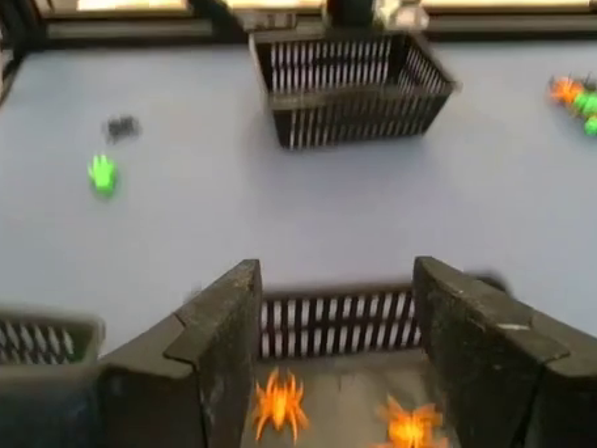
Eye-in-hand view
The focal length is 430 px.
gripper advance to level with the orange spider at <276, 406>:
70 mm
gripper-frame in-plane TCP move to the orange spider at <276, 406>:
20 mm left; 110 mm down
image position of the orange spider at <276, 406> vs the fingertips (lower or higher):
lower
